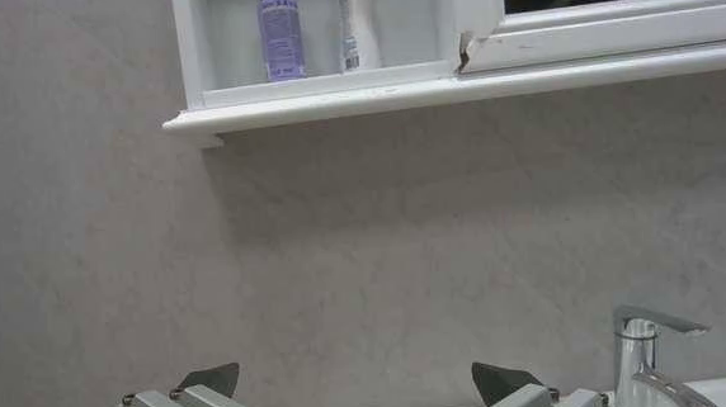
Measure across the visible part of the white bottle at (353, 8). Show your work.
Actual span ≈ 3.6 cm
Edge pixels: (340, 9), (372, 8)
Span in pixels = √((372 - 340)² + (9 - 8)²) = 32 px
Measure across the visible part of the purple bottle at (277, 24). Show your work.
Actual span ≈ 4.1 cm
Edge pixels: (261, 27), (298, 22)
Span in pixels = √((298 - 261)² + (27 - 22)²) = 37 px
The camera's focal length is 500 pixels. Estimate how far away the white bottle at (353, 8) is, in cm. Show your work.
Distance from the camera = focal length × actual span / span in pixels = 500 × 3.6 / 32 = 56.2 cm
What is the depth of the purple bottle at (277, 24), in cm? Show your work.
Distance from the camera = focal length × actual span / span in pixels = 500 × 4.1 / 37 = 55.4 cm
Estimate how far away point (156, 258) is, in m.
0.633
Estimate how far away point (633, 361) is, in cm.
54.0
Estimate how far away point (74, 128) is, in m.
0.622
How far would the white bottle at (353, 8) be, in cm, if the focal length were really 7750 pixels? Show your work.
Distance from the camera = focal length × actual span / span in pixels = 7750 × 3.6 / 32 = 871.9 cm
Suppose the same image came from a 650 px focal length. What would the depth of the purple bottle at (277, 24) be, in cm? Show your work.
Distance from the camera = focal length × actual span / span in pixels = 650 × 4.1 / 37 = 72.0 cm
